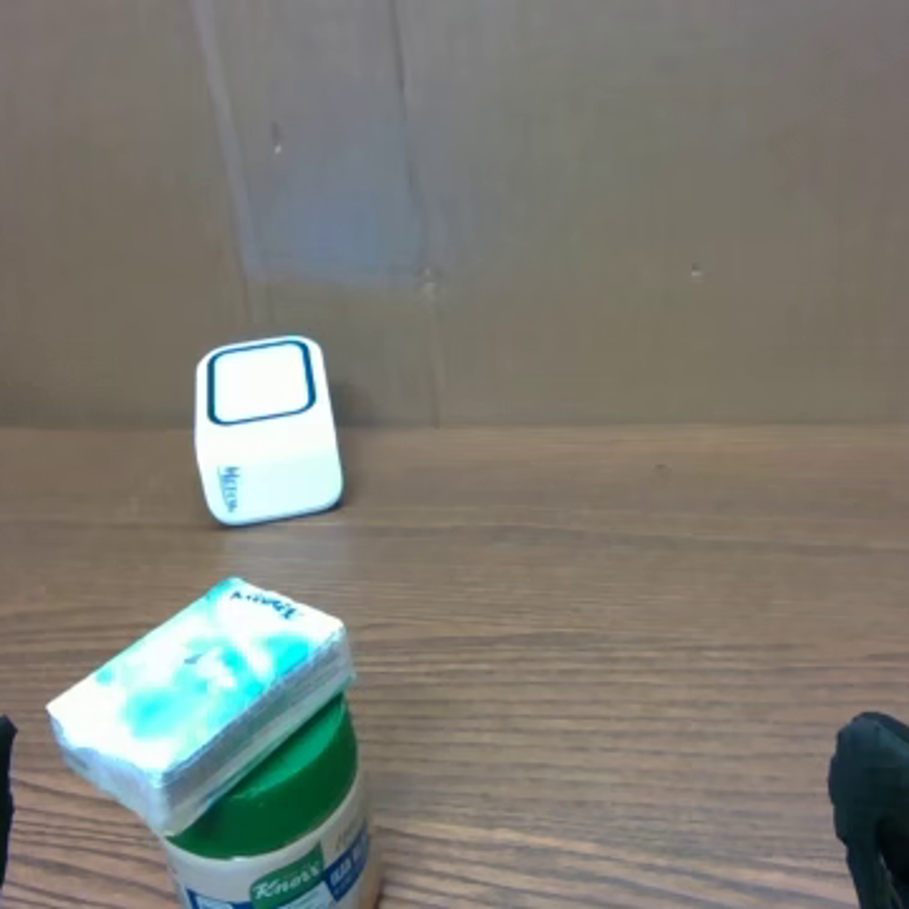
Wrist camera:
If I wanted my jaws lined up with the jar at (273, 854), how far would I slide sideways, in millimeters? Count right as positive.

-49

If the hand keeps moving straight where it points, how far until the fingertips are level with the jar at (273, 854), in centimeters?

9.2

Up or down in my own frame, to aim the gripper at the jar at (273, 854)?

down

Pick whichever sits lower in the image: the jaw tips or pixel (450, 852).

pixel (450, 852)

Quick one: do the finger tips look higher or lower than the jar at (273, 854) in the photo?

higher

